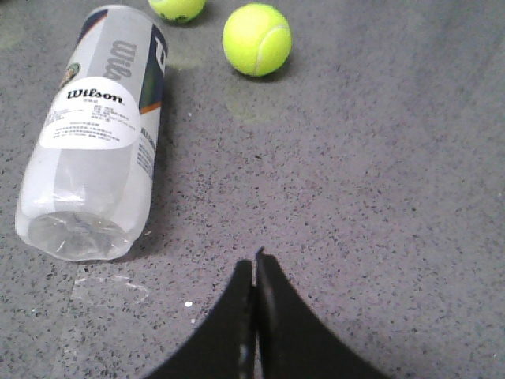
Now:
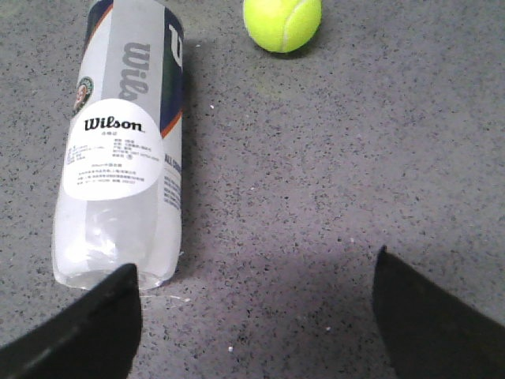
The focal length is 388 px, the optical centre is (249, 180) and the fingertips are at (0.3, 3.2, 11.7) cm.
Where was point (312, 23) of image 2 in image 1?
[283, 48]
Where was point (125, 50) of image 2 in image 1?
[114, 45]
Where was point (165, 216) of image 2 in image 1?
[136, 176]
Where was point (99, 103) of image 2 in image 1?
[83, 79]
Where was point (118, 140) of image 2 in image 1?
[98, 106]
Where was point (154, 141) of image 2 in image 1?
[132, 113]
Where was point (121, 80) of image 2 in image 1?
[106, 65]
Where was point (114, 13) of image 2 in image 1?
[107, 20]
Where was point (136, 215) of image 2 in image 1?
[109, 166]
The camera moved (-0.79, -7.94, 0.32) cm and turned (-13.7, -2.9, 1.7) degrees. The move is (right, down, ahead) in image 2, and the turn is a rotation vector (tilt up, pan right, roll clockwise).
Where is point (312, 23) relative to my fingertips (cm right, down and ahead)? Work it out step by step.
Same point in image 1: (283, 48)
Lens distortion: small
Without the rotation = (283, 48) rotated by (13.7, 2.9, -1.7) degrees = (302, -70)
Shift in y = -70 - 23 = -93 px
Pixels from centre = -70 - 180 = -250 px
Depth = (focal length * move down - pixels from centre * move ahead) / shift = (388 * (-7.94) - (-250) * 0.32) / (-93) = (-3080.72 - (-80)) / (-93) = -3000.72 / (-93) = 32.3 cm
Right of the camera: about 5.1 cm
Down from the camera: about -13.0 cm
Offset = (right, down, depth) - fingertips = (5.1, -13.0, 32.3) - (0.3, 3.2, 11.7) = (4.8, -16.2, 20.6) cm
Between the fingers? no
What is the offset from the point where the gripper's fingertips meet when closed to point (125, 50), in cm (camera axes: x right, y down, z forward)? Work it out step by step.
Same point in image 1: (114, 45)
Lens distortion: small
Without the rotation = (114, 45) rotated by (13.7, 2.9, -1.7) degrees = (115, -63)
Shift in y = -63 - 50 = -113 px
Pixels from centre = -63 - 180 = -243 px
Depth = (focal length * move down - pixels from centre * move ahead) / shift = (388 * (-7.94) - (-243) * 0.32) / (-113) = (-3080.72 - (-77.76)) / (-113) = -3002.96 / (-113) = 26.6 cm
Right of the camera = (x - centre x) * depth / focal length = (125 - 249) * 26.6 / 388 = -8.5 cm
Down from the camera = (y - centre y) * depth / focal length = (50 - 180) * 26.6 / 388 = -8.9 cm
Offset = (right, down, depth) - fingertips = (-8.5, -8.9, 26.6) - (0.3, 3.2, 11.7) = (-8.8, -12.1, 14.9) cm
Between the fingers? no
